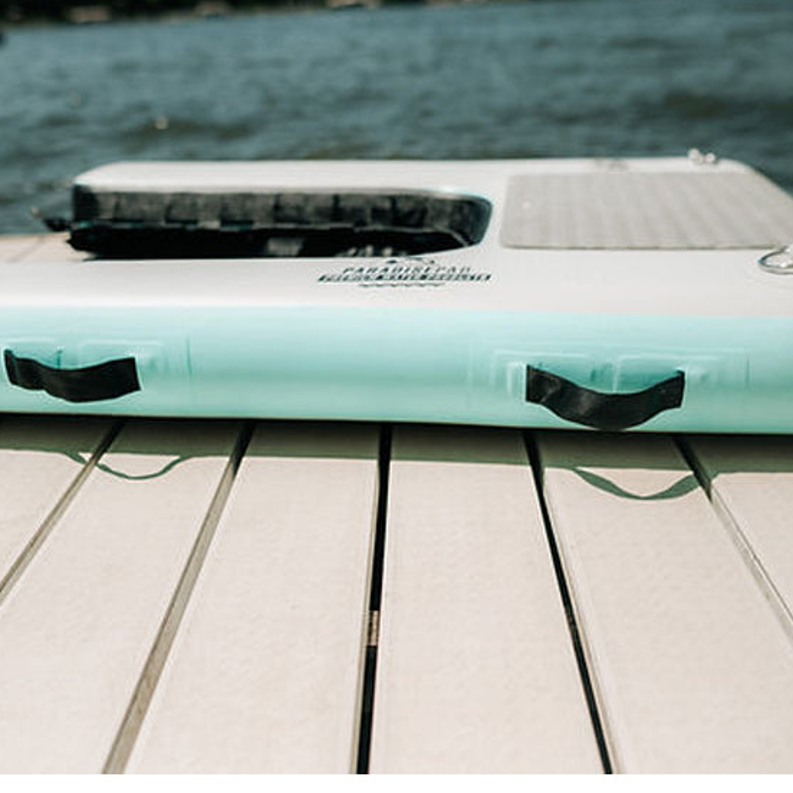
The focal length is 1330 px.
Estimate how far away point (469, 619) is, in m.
1.083
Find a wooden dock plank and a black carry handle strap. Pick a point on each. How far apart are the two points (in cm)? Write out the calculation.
Wooden dock plank: pixel (471, 617), depth ≈ 108.6 cm
Black carry handle strap: pixel (601, 401), depth ≈ 120.5 cm
Difference in the image plane ≈ 21.3 cm
Depth difference = 120.5 - 108.6 = 11.9 cm
Straight-line distance = √(difference in the image plane² + depth difference²) = √(21.3² + 11.9²) = 24.4 cm
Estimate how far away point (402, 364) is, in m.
1.245
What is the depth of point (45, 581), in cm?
114.3
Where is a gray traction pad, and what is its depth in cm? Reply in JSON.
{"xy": [658, 213], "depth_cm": 147.5}
